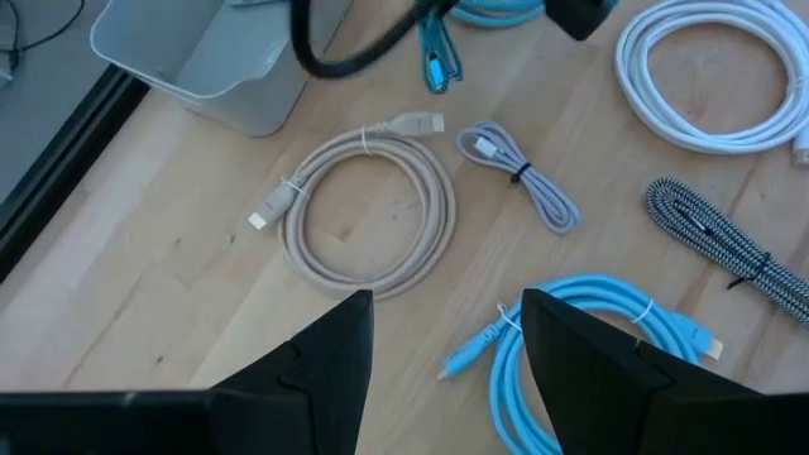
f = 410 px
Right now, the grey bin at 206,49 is 15.8 in from the gripper tips.
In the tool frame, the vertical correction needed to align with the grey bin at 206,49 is 3.4 in up.
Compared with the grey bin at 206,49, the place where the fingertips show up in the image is lower.
